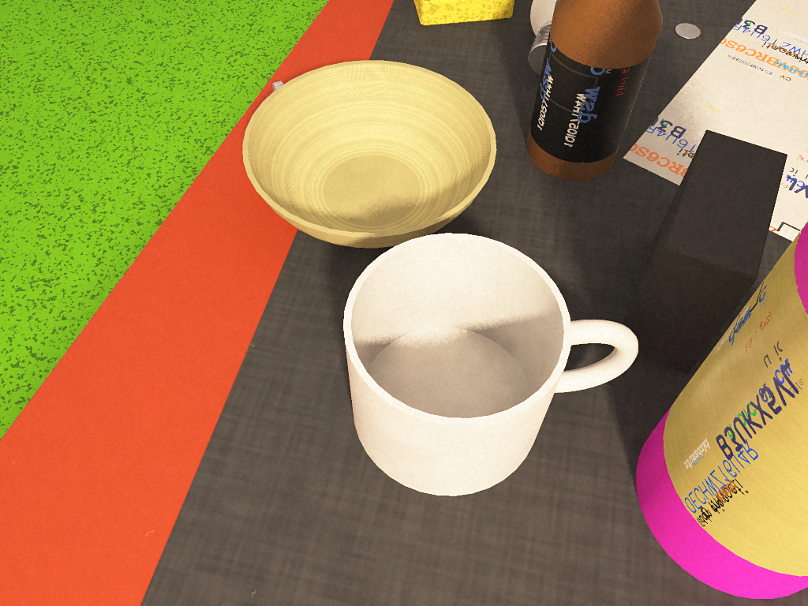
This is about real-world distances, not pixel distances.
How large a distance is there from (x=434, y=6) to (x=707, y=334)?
311 millimetres

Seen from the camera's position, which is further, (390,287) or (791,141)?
(791,141)

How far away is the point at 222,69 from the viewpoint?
1.960 metres

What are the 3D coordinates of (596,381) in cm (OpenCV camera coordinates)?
(8.8, 3.6, 32.1)

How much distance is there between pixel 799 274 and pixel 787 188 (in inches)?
10.71

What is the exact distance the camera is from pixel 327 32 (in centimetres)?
51.1

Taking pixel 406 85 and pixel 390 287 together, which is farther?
pixel 406 85

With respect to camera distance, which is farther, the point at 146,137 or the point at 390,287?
the point at 146,137

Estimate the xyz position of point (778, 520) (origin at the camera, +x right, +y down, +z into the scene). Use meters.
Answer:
(0.124, 0.072, 0.232)

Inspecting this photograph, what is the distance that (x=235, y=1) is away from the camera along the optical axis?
214.1 centimetres

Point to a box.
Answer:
[705,250]

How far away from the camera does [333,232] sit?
13.64 inches

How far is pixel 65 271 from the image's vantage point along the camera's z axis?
61.29 inches

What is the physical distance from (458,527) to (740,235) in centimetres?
17.4

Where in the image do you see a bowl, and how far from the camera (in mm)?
(369, 152), 433 mm

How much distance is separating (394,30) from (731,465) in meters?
0.392

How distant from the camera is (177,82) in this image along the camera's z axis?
75.80 inches

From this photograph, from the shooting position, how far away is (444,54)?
496mm

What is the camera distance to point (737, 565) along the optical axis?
26.9 cm
